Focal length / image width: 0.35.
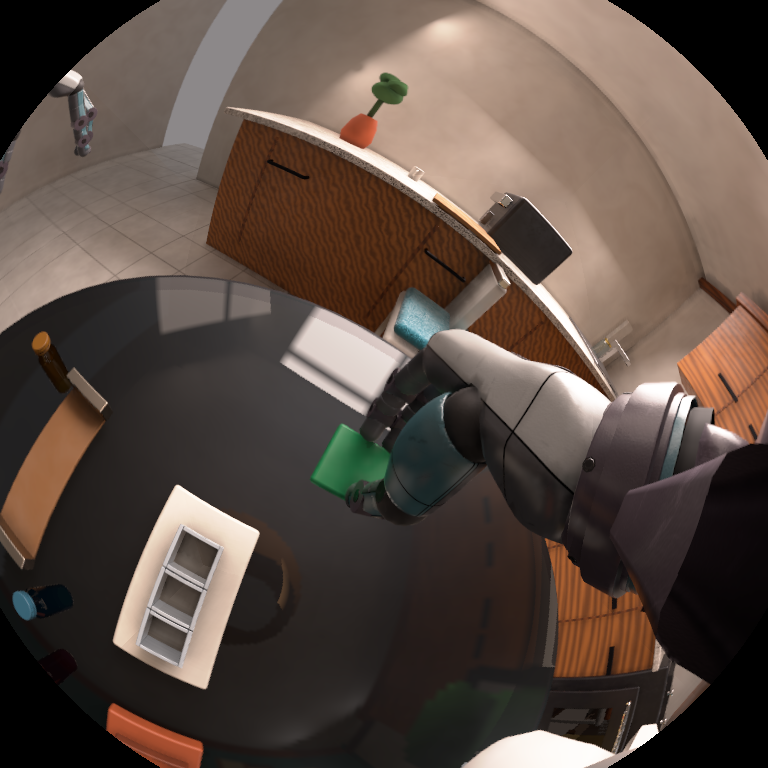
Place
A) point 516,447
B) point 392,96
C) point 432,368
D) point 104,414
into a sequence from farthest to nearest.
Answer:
point 392,96
point 104,414
point 432,368
point 516,447

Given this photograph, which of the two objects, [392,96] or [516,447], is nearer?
[516,447]

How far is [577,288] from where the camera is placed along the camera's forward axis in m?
1.843

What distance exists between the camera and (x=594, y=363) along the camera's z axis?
4.683 ft

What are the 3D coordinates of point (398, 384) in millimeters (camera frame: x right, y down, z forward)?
(10, 0, 194)

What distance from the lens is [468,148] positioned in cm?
133.5

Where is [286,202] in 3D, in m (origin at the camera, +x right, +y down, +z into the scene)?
(-0.524, -0.976, 1.143)

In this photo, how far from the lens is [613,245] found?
1.455 meters

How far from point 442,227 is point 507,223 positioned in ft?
1.289

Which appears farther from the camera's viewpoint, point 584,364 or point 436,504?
point 584,364

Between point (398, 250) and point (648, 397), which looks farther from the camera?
point (398, 250)

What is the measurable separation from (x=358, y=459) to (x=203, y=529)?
0.172 meters

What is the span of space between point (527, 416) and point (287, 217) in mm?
1571

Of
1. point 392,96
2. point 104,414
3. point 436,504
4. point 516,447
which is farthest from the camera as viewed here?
point 392,96

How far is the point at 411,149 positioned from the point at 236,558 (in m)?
2.290

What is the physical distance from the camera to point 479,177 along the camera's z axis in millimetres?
1479

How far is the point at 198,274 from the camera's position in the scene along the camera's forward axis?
1.227m

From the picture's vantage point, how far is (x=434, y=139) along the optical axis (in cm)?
134.1

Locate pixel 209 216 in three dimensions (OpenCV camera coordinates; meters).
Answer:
(-1.396, -1.340, 1.526)

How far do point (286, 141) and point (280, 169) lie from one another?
0.534 ft

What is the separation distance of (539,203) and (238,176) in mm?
2073

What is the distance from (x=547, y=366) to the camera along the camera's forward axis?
0.078m

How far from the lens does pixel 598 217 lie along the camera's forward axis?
1.358m
